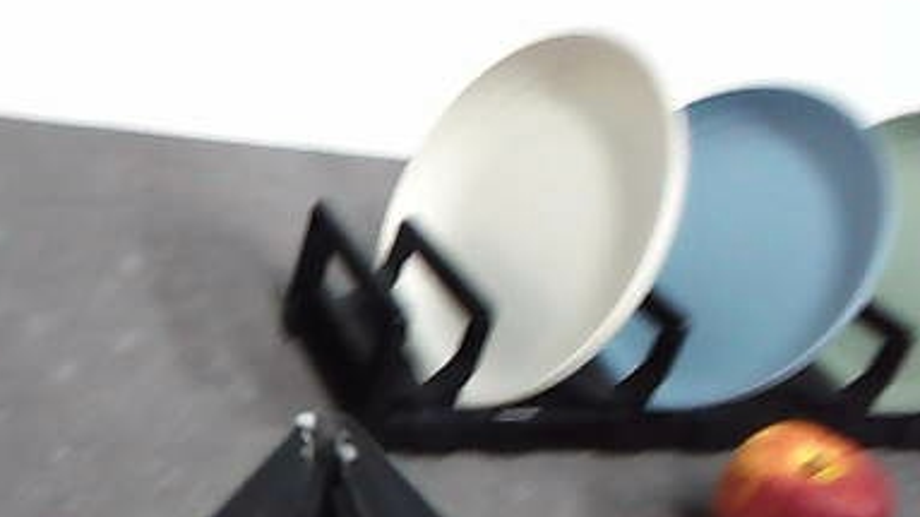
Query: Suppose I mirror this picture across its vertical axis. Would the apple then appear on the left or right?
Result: left
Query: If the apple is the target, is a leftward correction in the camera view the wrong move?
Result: yes
